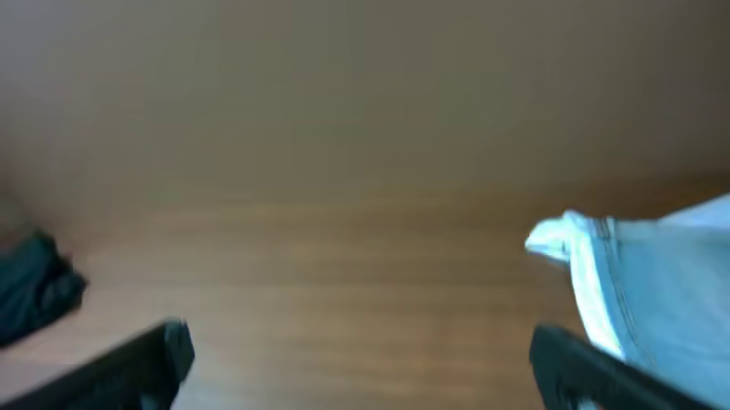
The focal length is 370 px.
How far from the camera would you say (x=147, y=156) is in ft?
2.389

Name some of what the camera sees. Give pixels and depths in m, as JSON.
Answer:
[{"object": "denim", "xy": [673, 297], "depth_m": 0.359}]

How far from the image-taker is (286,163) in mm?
676

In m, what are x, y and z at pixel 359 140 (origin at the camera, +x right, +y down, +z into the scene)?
(-0.003, -0.106, 0.626)

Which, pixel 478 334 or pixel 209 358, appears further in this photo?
pixel 209 358

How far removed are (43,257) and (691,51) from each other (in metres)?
1.011

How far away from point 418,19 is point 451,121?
156 mm

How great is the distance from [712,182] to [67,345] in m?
0.923

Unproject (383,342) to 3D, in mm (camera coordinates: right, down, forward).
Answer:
(24, 148, 394)

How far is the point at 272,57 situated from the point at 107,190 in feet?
1.657

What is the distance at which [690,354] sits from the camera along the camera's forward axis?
1.005ft

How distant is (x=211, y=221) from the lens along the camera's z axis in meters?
0.725

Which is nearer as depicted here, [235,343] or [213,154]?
[235,343]

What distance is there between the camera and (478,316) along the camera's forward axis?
0.402 meters

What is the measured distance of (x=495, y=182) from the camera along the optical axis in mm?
620

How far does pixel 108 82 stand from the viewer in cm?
65.8

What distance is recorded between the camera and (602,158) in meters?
0.566

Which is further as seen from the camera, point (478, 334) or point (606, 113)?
point (606, 113)
